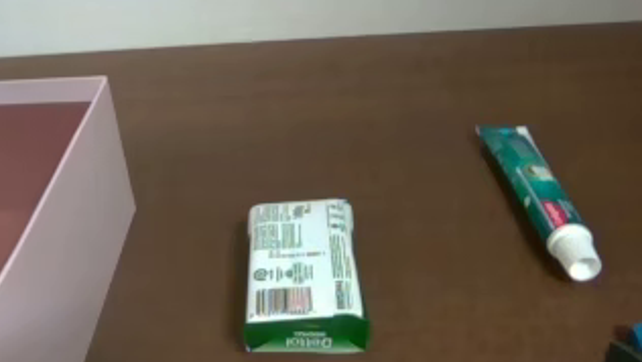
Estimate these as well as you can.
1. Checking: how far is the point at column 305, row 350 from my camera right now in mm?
roughly 308 mm
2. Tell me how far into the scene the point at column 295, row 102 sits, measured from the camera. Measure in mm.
roughly 515 mm
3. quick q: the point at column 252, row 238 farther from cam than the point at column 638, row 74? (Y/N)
N
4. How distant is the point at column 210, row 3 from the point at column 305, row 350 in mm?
roughly 385 mm
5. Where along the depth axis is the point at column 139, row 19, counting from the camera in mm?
roughly 599 mm
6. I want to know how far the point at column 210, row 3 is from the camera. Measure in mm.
roughly 593 mm
